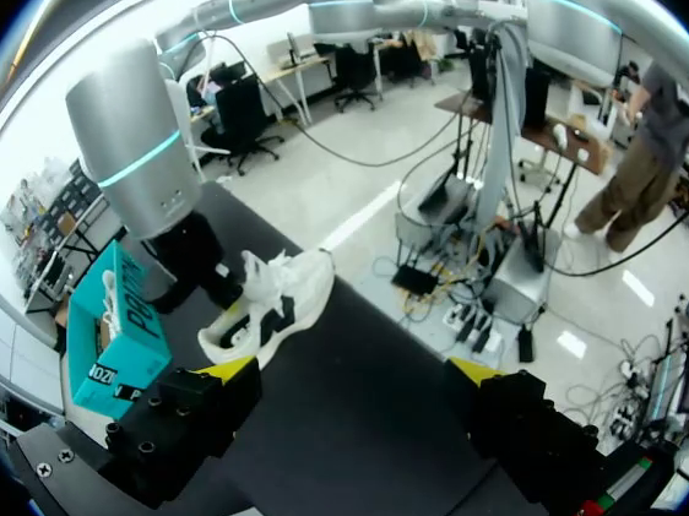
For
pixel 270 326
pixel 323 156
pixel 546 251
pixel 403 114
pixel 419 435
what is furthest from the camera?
pixel 403 114

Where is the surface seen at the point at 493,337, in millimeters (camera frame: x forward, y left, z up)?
(913, -617, -331)

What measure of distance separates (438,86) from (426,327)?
3.93 metres

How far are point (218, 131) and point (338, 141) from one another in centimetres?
124.4

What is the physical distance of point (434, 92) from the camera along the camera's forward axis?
10.088ft

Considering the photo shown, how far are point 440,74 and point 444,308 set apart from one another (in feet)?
15.65

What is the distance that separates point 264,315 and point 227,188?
233.1 cm

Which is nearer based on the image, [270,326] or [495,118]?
[270,326]

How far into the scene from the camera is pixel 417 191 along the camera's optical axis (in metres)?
1.77

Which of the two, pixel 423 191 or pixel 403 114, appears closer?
pixel 423 191

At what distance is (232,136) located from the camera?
2094 millimetres

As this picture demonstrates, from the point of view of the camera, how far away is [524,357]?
0.92m

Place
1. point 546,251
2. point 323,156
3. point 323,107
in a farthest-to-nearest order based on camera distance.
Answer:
1. point 323,107
2. point 323,156
3. point 546,251

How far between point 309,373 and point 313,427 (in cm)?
9.4

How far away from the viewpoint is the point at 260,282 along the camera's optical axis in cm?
36.3

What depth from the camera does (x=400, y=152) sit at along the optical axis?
212.5 cm

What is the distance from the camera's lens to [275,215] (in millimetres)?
1907

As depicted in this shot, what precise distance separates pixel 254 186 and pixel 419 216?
5.425 ft

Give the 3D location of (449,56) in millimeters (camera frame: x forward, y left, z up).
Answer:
(3864, -2134, 4223)

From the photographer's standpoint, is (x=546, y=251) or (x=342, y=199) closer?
(x=546, y=251)

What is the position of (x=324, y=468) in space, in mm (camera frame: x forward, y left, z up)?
(299, 35, -322)

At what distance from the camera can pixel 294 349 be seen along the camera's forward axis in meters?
0.43

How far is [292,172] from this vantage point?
2230 mm
